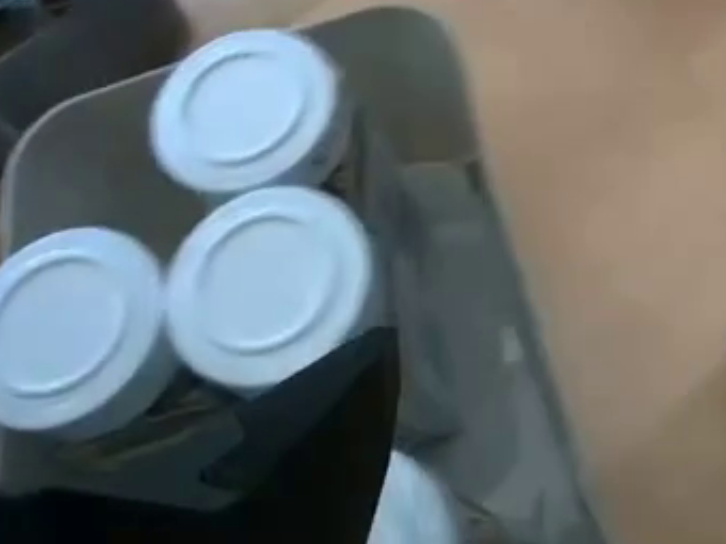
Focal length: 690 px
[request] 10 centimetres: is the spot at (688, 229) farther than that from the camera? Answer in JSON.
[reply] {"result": true}
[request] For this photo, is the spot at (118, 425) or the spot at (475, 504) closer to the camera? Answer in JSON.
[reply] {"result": "spot at (118, 425)"}
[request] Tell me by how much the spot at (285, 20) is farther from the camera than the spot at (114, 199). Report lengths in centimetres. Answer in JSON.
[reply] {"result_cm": 8.6}
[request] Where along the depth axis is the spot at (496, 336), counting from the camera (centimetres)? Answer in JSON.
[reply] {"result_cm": 24.4}
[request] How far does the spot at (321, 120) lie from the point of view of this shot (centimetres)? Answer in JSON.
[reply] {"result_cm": 16.3}
